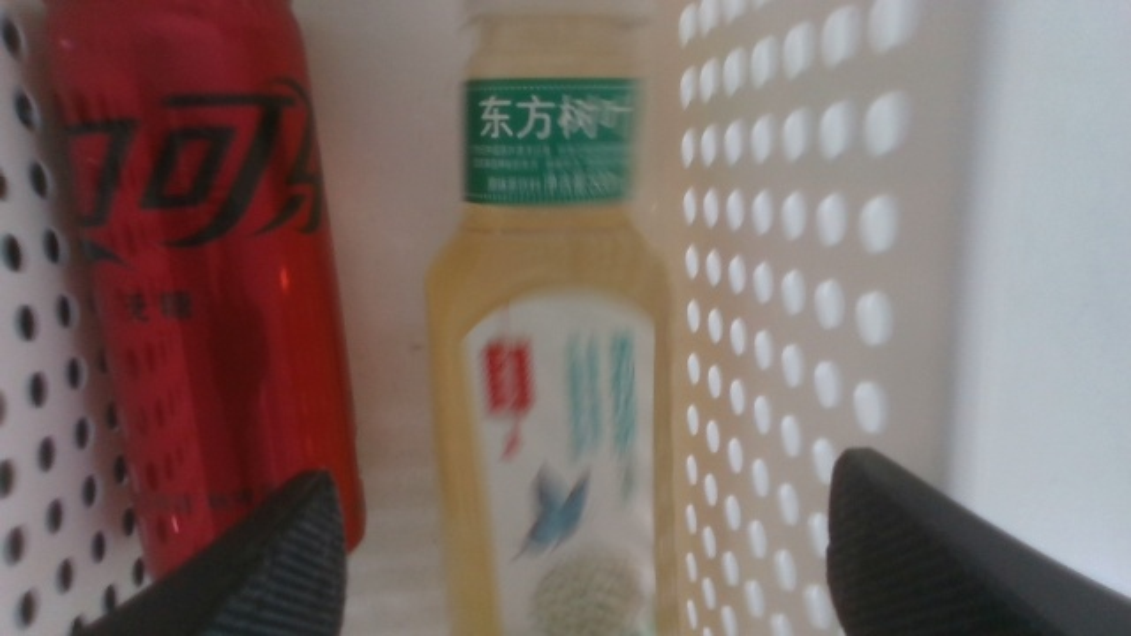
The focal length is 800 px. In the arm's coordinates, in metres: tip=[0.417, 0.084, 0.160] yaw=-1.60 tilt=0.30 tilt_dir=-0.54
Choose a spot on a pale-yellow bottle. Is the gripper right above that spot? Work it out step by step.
Pale-yellow bottle: pixel (552, 354)
Where the gripper would land: (546, 435)
Offset right in the picture ~ 0.002 m
Offset up in the picture ~ 0.018 m
Picture right, in the arm's axes = (cos(yaw), sin(yaw)) = (cos(-1.60), sin(-1.60)) = (-0.029, -1.000)
Picture up, in the arm's axes = (-sin(yaw), cos(yaw)) = (1.000, -0.029)
Move = offset right * picture right + offset up * picture up = 0.002 * (-0.029, -1.000) + 0.018 * (1.000, -0.029) = (0.018, -0.003) m
New position = tip + move = (0.417, 0.084) + (0.018, -0.003) = (0.435, 0.081) m
Distance to move = sqrt(0.018**2 + (-0.003)**2) = 0.018 m
Lined up (within 0.02 m)? 0.018 < 0.02, so yes
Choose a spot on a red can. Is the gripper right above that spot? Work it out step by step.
Red can: pixel (195, 265)
Where the gripper would land: (546, 435)
Offset right in the picture ~ -0.071 m
Offset up in the picture ~ 0.040 m
Picture right, in the arm's axes = (cos(yaw), sin(yaw)) = (cos(-1.60), sin(-1.60)) = (-0.029, -1.000)
Picture up, in the arm's axes = (-sin(yaw), cos(yaw)) = (1.000, -0.029)
Move = offset right * picture right + offset up * picture up = -0.071 * (-0.029, -1.000) + 0.040 * (1.000, -0.029) = (0.042, 0.070) m
New position = tip + move = (0.417, 0.084) + (0.042, 0.070) = (0.459, 0.154) m
Distance to move = sqrt(0.042**2 + 0.070**2) = 0.082 m
Lined up (within 0.02 m)? 0.082 >= 0.02, so no
